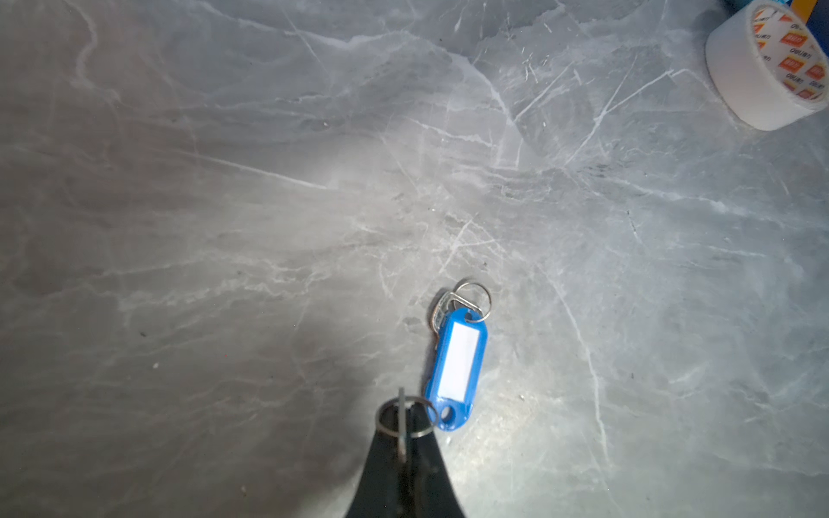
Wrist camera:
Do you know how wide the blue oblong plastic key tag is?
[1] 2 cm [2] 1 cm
[1] 2 cm
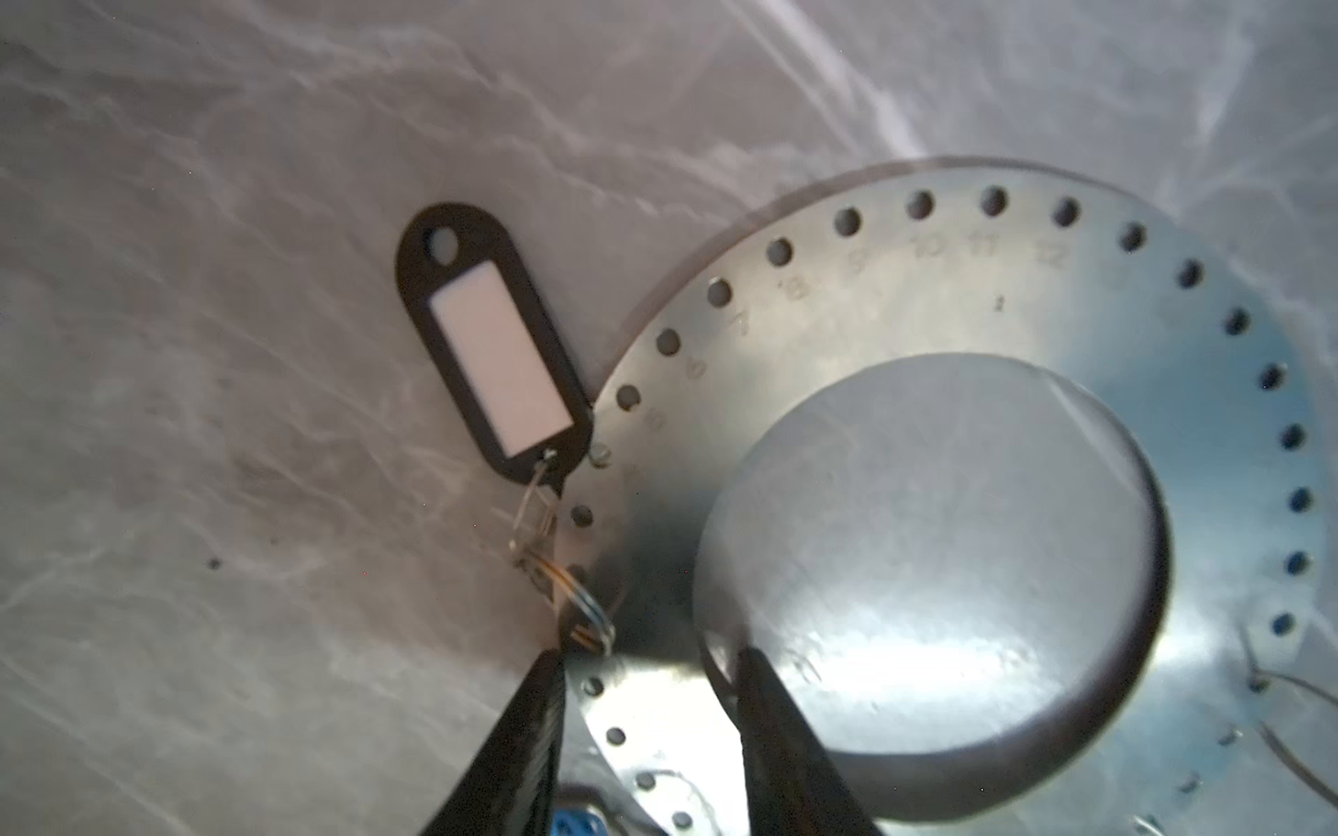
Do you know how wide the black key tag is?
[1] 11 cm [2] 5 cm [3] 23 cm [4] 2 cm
[4] 2 cm
